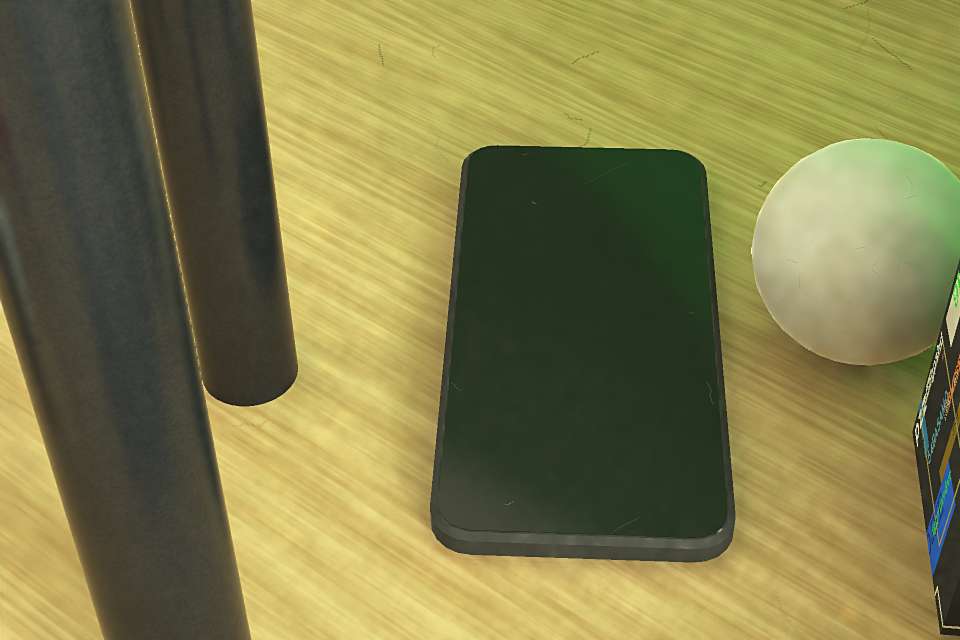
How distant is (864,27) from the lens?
516 mm

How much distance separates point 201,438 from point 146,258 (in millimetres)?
40

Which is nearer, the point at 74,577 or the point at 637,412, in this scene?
the point at 74,577

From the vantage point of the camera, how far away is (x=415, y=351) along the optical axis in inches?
16.12

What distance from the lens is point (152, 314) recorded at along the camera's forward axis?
0.213 m

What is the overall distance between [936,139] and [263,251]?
22.0cm

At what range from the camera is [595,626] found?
347 mm

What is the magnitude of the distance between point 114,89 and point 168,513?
0.076 meters

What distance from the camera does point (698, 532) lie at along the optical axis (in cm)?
35.5

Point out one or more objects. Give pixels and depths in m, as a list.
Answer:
- phone [583,361]: 0.395 m

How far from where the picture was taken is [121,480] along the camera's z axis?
22.9cm

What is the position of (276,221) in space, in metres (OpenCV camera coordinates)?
(-0.048, -0.023, 0.367)

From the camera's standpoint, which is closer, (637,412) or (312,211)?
(637,412)

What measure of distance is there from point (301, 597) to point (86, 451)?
13.6cm

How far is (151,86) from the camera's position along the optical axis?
0.333 m

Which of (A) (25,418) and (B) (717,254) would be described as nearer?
(A) (25,418)

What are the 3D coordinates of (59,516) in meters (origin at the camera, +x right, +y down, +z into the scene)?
(-0.100, 0.047, 0.371)

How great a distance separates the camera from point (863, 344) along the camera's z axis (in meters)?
0.377
